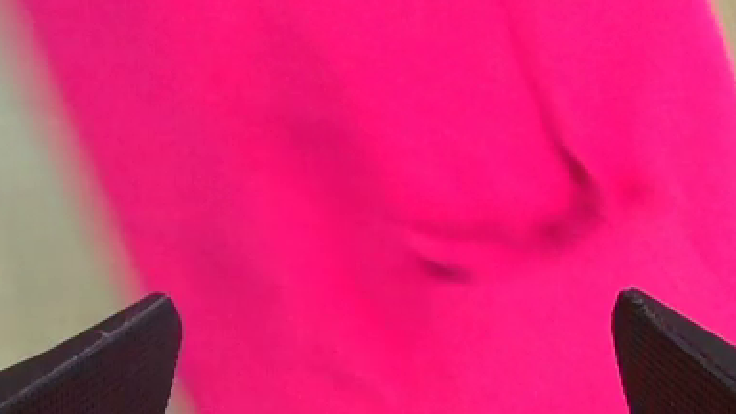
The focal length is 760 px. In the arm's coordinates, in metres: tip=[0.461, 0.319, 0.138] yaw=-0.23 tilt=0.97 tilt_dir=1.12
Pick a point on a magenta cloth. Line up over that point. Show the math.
Magenta cloth: pixel (367, 6)
Going straight down, the gripper lands at: (298, 287)
Gap right in the picture ≈ 0.025 m
Gap up in the picture ≈ 0.101 m
Picture right, in the arm's axes = (cos(yaw), sin(yaw)) = (cos(-0.23), sin(-0.23)) = (0.974, -0.228)
Picture up, in the arm's axes = (-sin(yaw), cos(yaw)) = (0.228, 0.974)
Move = gap right * picture right + gap up * picture up = 0.025 * (0.974, -0.228) + 0.101 * (0.228, 0.974) = (0.047, 0.093) m
Target = tip + move = (0.461, 0.319) + (0.047, 0.093) = (0.508, 0.412) m
Distance to move = sqrt(0.047^2 + 0.093^2) = 0.104 m
Lined up already (within 0.02 m)? 0.104 >= 0.02, so no
